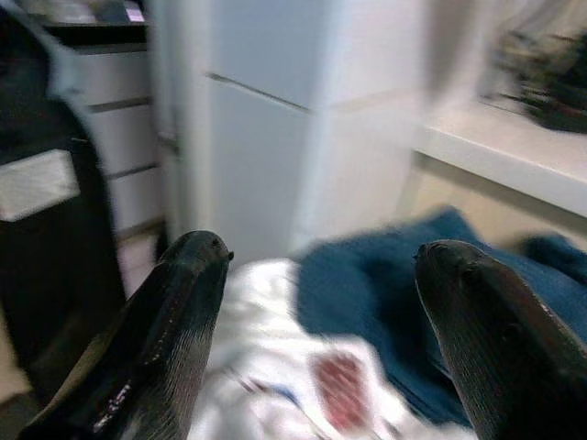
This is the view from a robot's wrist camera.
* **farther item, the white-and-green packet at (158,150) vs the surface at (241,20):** not in the image
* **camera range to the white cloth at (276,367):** 0.192 m
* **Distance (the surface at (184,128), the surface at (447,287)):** 0.301 m
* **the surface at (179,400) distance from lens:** 0.068 m
